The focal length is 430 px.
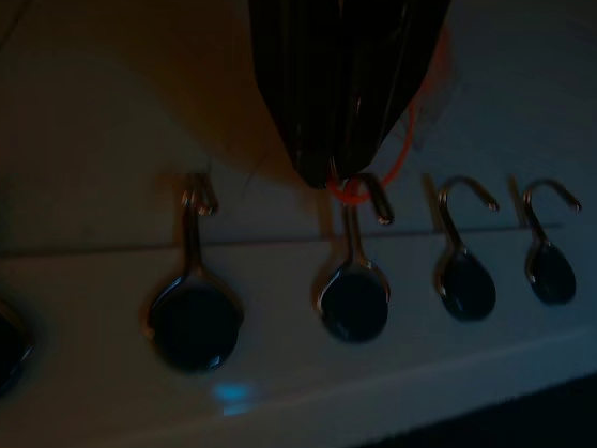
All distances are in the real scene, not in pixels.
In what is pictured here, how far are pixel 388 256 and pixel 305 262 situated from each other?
0.028 meters

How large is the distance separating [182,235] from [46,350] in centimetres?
3.6

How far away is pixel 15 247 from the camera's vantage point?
8.7 cm

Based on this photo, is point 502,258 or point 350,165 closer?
point 350,165

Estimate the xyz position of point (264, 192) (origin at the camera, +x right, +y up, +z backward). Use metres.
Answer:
(-0.009, 0.008, -0.112)

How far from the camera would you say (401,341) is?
11.7cm

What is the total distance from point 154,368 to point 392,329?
0.064 meters

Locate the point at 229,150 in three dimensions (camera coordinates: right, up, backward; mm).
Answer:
(-18, 19, -110)

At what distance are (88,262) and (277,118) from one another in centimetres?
5.1

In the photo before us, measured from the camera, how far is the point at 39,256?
0.088 meters

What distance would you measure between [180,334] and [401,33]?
74 millimetres

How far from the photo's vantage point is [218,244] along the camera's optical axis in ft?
0.339

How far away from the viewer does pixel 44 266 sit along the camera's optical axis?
88 millimetres

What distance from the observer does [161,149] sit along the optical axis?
103 mm

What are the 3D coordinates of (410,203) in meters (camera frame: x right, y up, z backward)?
(0.035, 0.006, -0.135)

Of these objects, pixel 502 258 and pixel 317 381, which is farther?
pixel 502 258

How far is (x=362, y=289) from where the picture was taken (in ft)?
0.379

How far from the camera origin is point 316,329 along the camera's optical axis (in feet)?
0.356

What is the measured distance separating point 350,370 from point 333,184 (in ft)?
0.158

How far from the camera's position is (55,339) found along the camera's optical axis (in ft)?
0.280
